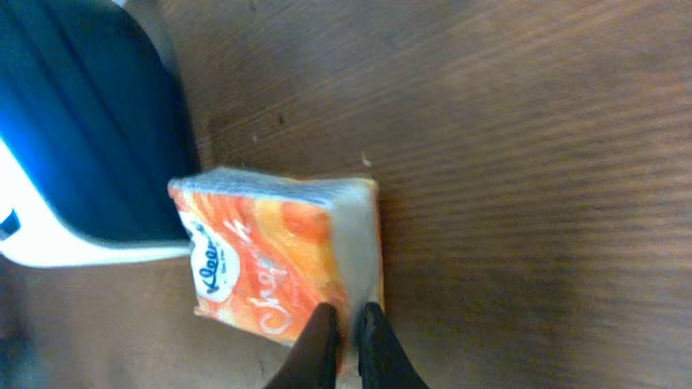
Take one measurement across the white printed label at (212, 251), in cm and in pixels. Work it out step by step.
True size ≈ 2.5 cm
Endpoints: (207, 225), (223, 299)
Size in the image = √((223 − 207)² + (299 − 225)²) = 76 px
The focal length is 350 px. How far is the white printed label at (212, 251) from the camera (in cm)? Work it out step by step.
Distance = focal length × true size / size in the image = 350 × 2.5 / 76 = 11.5 cm
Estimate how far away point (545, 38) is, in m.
0.07
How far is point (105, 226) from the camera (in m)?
0.12
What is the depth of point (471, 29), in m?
0.08
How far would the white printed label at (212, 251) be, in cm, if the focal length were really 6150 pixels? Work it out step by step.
Distance = focal length × true size / size in the image = 6150 × 2.5 / 76 = 202.3 cm
